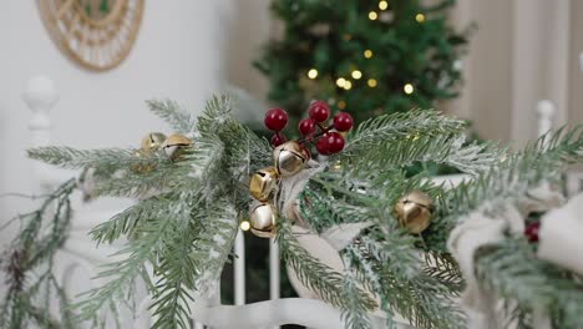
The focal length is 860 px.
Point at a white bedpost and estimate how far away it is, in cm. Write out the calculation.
Pixel: (41, 121)
Endpoints: (39, 76), (44, 190)
Apparent span = sqrt((44 - 39)^2 + (190 - 76)^2) = 114 px
Physical span: about 14.8 cm
Depth = focal length * physical span / apparent span = 860 * 14.8 / 114 = 111.6 cm
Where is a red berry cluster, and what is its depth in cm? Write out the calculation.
Pixel: (312, 127)
Endpoints: (264, 121), (351, 127)
Apparent span = sqrt((351 - 264)^2 + (127 - 121)^2) = 87 px
Physical span: about 7.3 cm
Depth = focal length * physical span / apparent span = 860 * 7.3 / 87 = 72.2 cm
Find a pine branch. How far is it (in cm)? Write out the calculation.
Pixel: (430, 153)
Endpoints: (351, 160), (502, 152)
Apparent span = sqrt((502 - 351)^2 + (160 - 152)^2) = 151 px
Physical span: about 11.8 cm
Depth = focal length * physical span / apparent span = 860 * 11.8 / 151 = 67.2 cm
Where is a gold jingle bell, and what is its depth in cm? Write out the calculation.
Pixel: (414, 211)
Endpoints: (411, 232), (417, 191)
Apparent span = sqrt((417 - 411)^2 + (232 - 191)^2) = 41 px
Physical span: about 2.7 cm
Depth = focal length * physical span / apparent span = 860 * 2.7 / 41 = 56.6 cm
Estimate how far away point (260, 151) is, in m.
0.715
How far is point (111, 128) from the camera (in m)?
1.549
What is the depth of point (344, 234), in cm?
60.6
